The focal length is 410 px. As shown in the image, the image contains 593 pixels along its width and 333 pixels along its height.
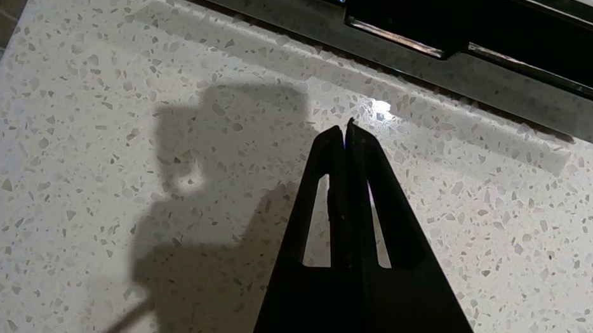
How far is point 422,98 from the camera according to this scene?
0.194 m

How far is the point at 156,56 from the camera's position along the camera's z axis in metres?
0.194

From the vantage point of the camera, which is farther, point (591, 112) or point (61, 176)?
point (61, 176)

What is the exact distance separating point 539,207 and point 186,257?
0.548ft

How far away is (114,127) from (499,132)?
18.1 cm

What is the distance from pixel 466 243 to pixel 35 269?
0.197m

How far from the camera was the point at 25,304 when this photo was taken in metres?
0.187

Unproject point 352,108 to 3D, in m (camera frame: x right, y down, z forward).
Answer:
(0.026, -0.027, 0.194)

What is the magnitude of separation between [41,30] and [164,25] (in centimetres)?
5.6

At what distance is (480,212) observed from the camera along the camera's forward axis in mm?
192

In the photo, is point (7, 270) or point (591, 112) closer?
point (591, 112)

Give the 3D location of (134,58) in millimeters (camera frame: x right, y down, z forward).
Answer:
(-75, -51, 194)

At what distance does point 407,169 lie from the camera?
7.58 inches

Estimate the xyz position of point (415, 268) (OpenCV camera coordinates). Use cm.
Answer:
(2.4, 2.1, 8.3)

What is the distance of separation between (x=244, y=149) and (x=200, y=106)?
29 millimetres

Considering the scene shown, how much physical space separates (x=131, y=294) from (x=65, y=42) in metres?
0.120

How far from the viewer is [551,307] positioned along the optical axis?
0.189 metres

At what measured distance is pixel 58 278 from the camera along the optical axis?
188 mm

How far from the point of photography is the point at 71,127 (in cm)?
19.2

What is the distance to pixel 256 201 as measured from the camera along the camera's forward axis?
0.625 feet

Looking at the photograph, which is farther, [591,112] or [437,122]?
[437,122]
